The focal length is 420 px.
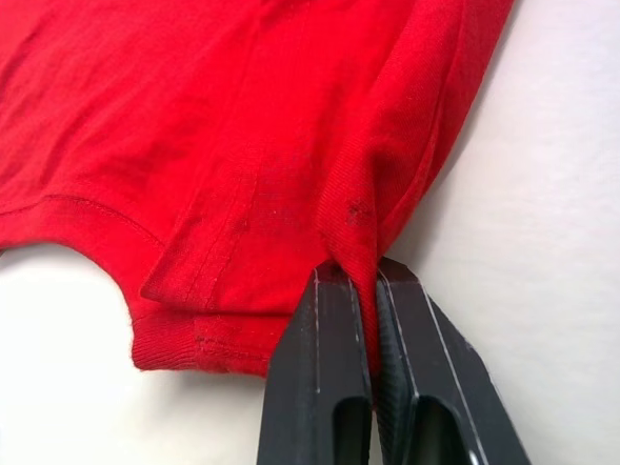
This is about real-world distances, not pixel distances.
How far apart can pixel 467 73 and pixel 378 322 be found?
64mm

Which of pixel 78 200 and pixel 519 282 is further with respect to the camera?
pixel 78 200

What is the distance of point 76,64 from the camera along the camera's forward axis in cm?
19.3

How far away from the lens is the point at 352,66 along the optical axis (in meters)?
0.118

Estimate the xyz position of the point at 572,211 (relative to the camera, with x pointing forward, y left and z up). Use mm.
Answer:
(93, -59, 5)

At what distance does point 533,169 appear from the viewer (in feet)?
0.325

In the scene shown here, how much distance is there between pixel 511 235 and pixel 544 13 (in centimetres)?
6.6

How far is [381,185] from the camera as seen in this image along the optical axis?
8.9cm

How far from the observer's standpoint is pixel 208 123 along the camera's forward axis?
0.470 ft

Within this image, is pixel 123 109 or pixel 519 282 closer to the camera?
pixel 519 282

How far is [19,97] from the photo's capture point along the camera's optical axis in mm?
203

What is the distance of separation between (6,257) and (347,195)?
7.91 inches

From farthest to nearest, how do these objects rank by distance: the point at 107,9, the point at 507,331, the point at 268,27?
the point at 107,9 → the point at 268,27 → the point at 507,331

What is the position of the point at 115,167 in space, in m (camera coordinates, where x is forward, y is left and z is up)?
(0.148, 0.070, 0.023)

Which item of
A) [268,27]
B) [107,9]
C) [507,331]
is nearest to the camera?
[507,331]

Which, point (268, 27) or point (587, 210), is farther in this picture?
point (268, 27)

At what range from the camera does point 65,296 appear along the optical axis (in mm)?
170

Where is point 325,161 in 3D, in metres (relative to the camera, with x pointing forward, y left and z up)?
(0.111, -0.004, 0.019)

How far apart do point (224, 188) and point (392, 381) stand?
0.076m

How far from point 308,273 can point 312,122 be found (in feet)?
0.141

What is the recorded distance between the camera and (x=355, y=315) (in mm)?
68

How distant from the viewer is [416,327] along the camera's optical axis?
67 mm

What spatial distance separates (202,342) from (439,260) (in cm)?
6.1
